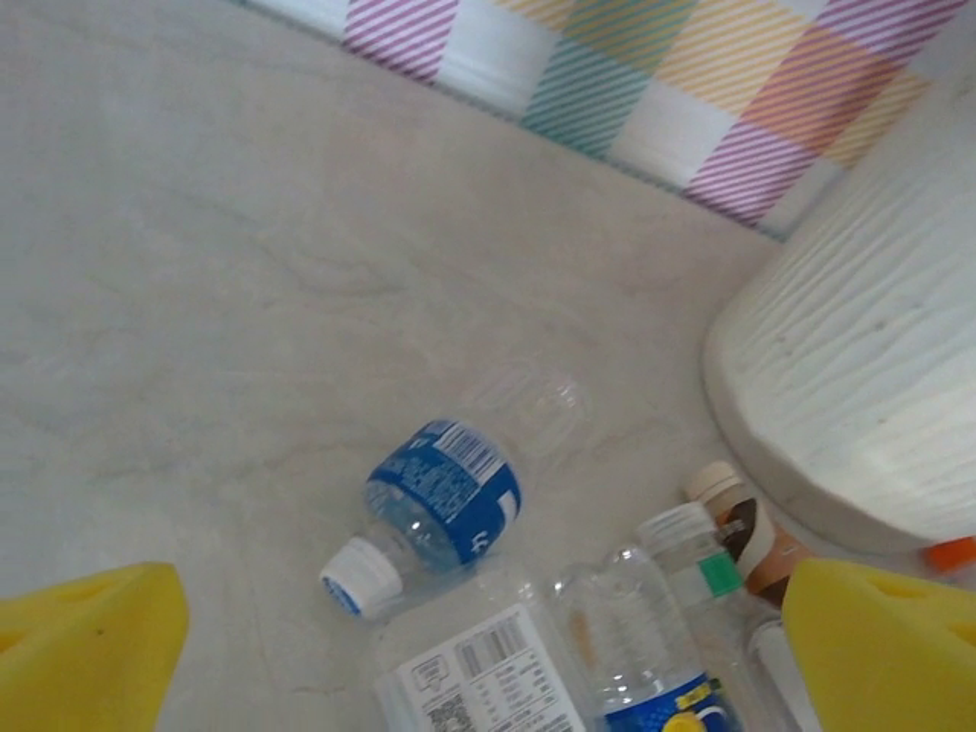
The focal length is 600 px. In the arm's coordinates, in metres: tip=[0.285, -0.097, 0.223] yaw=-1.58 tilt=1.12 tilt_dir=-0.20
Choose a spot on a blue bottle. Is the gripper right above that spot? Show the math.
Blue bottle: at (444, 494)
Going straight down, the gripper lands at: (302, 725)
Offset right in the picture ≈ 0.037 m
Offset up in the picture ≈ 0.081 m
Picture right, in the arm's axes = (cos(yaw), sin(yaw)) = (cos(-1.58), sin(-1.58)) = (-0.009, -1.000)
Picture up, in the arm's axes = (-sin(yaw), cos(yaw)) = (1.000, -0.009)
Move = offset right * picture right + offset up * picture up = 0.037 * (-0.009, -1.000) + 0.081 * (1.000, -0.009) = (0.081, -0.038) m
New position = tip + move = (0.285, -0.097) + (0.081, -0.038) = (0.366, -0.135) m
Length of the move = sqrt(0.081^2 + (-0.038)^2) = 0.089 m
Lined up (within 0.02 m)? 0.089 >= 0.02, so no
